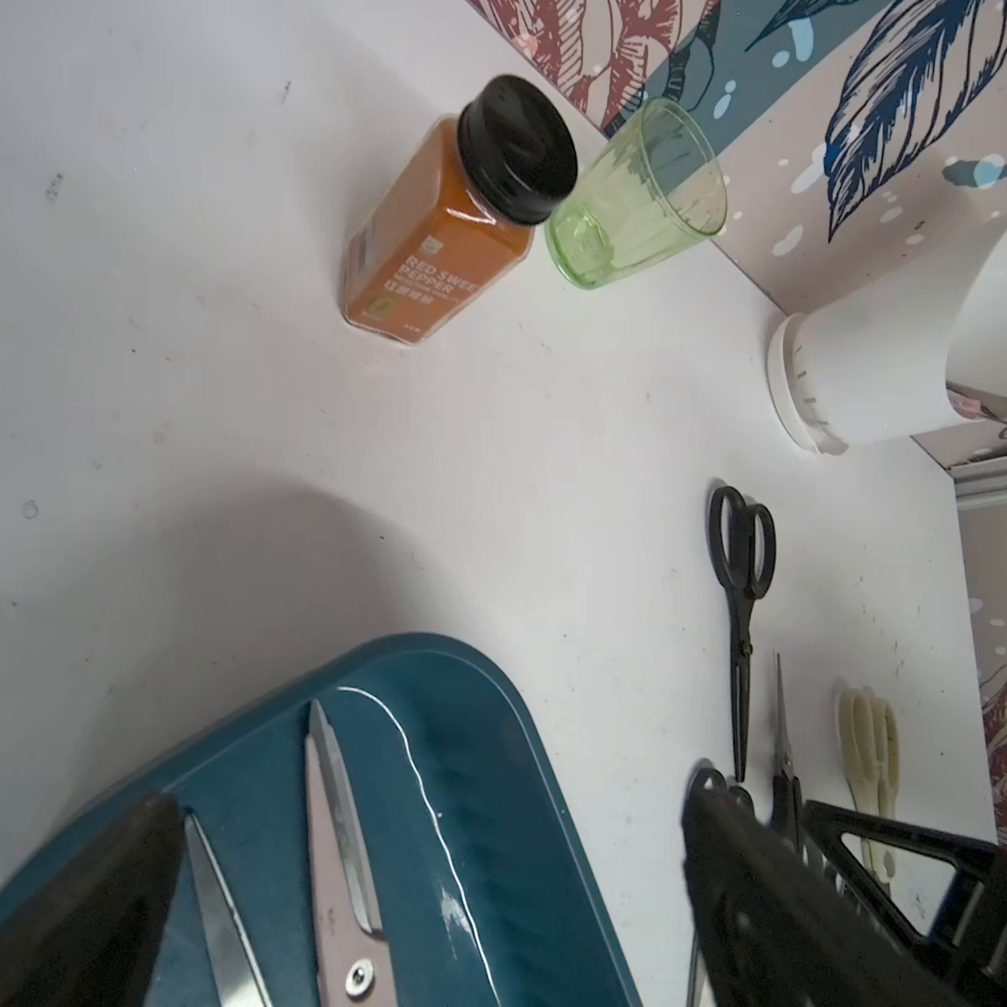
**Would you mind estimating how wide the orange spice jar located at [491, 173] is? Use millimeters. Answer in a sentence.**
The true width of the orange spice jar located at [491, 173] is 54 millimeters.

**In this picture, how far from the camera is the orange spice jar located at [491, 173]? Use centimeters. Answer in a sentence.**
The orange spice jar located at [491, 173] is at a depth of 18.4 centimeters.

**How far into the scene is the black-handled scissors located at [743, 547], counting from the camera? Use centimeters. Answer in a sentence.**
From the viewpoint of this photo, the black-handled scissors located at [743, 547] is 39.0 centimeters away.

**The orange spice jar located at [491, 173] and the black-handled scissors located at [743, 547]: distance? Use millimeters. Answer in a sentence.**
The Euclidean distance from the orange spice jar located at [491, 173] to the black-handled scissors located at [743, 547] measures 313 millimeters.

